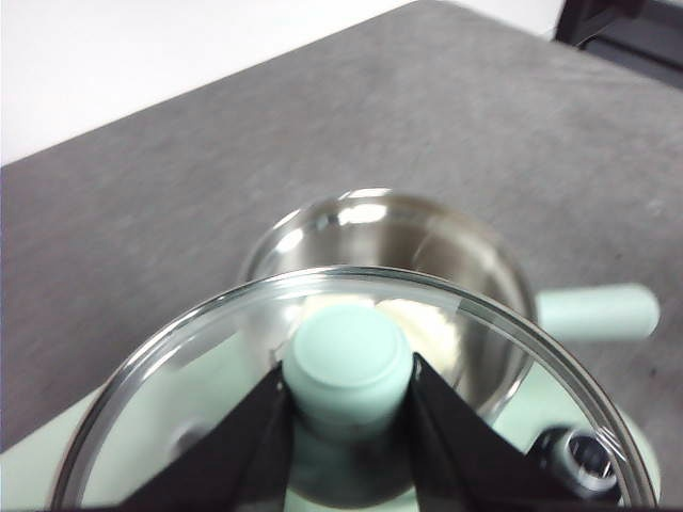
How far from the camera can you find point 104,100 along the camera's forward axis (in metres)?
0.57

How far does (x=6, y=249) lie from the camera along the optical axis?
44.7cm

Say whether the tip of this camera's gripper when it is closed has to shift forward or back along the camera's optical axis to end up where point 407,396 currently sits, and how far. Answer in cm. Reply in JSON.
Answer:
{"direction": "back", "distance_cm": 2.9}

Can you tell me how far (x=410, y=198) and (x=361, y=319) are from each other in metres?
0.20

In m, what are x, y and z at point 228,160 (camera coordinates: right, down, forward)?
(-0.137, -0.109, 0.551)

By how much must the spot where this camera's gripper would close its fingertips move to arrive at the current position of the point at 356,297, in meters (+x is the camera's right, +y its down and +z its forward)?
(0.003, -0.012, 0.041)

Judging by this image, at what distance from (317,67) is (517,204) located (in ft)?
1.18

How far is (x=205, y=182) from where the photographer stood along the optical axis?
52.3 cm

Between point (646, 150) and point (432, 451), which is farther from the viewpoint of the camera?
point (646, 150)

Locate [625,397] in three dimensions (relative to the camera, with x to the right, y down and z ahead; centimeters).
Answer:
(21.5, 11.0, 37.9)

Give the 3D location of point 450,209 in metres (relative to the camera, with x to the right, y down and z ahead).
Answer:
(0.061, -0.028, 0.293)

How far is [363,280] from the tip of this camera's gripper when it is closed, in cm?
4.7

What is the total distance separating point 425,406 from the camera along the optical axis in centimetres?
9.2

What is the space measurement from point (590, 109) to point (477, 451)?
2.284ft

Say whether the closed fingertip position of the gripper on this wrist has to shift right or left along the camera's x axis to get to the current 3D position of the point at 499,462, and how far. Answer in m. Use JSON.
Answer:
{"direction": "right", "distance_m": 0.023}

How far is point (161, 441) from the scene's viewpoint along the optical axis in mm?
151

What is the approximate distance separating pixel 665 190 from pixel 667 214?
0.04 meters

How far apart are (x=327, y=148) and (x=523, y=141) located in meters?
0.24

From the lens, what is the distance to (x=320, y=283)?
6.89 inches

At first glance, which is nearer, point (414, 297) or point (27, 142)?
point (414, 297)

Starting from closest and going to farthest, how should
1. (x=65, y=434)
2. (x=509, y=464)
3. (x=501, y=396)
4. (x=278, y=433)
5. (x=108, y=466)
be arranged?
(x=509, y=464), (x=278, y=433), (x=108, y=466), (x=501, y=396), (x=65, y=434)

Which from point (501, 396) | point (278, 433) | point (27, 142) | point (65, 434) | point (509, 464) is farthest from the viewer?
point (27, 142)

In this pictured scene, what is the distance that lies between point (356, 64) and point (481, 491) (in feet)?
2.35

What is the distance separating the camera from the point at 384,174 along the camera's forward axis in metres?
0.55

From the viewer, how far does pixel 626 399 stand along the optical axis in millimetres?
378

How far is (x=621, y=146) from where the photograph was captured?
1.980ft

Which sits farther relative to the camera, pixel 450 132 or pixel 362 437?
pixel 450 132
